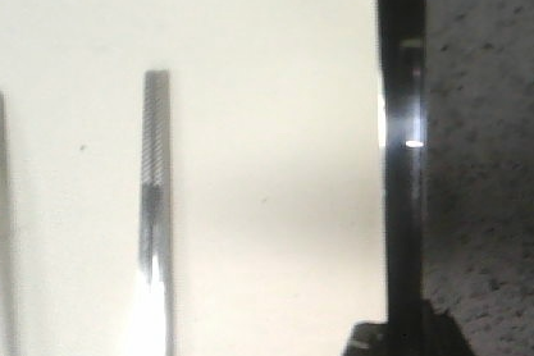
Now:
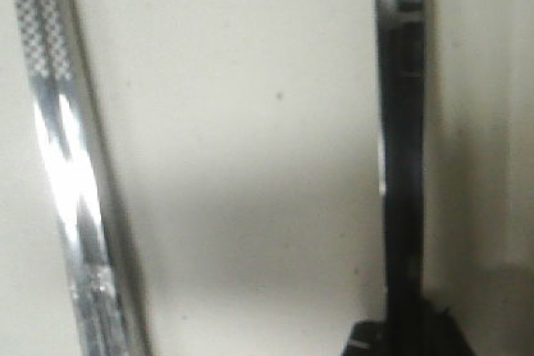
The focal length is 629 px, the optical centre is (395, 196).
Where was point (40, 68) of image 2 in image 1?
[146, 180]
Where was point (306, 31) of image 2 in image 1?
[283, 167]
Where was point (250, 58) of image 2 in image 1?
[253, 178]
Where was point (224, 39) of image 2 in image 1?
[242, 168]
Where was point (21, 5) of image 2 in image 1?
[144, 145]
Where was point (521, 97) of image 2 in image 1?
[384, 205]
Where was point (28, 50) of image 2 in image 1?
[142, 168]
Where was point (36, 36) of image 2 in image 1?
[148, 161]
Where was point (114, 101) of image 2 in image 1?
[180, 196]
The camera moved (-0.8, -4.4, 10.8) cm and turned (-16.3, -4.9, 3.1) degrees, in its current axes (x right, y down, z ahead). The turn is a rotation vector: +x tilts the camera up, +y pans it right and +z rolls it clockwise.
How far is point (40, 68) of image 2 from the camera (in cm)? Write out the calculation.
Same point in image 1: (146, 180)
Lens distortion: small
With the camera's turn undone = (146, 180) rotated by (16.3, 4.9, -3.1) degrees = (191, 11)
Shift in x = 191 - 40 = 151 px
Pixels from centre = 191 - 395 = -204 px
Depth = (focal length * move right - pixels from centre * move ahead) / shift = (629 * (-0.8) - (-204) * 10.8) / 151 = (-503.2 - (-2203.2)) / 151 = 1700 / 151 = 11.3 cm
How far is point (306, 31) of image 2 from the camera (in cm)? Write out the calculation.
Same point in image 1: (283, 167)
Lens distortion: small
With the camera's turn undone = (283, 167) rotated by (16.3, 4.9, -3.1) degrees = (327, -13)
Shift in y = -13 - 31 = -44 px
Pixels from centre = -13 - 196 = -209 px
Depth = (focal length * move down - pixels from centre * move ahead) / shift = (629 * (-4.4) - (-209) * 10.8) / (-44) = (-2767.6 - (-2257.2)) / (-44) = -510.4 / (-44) = 11.6 cm
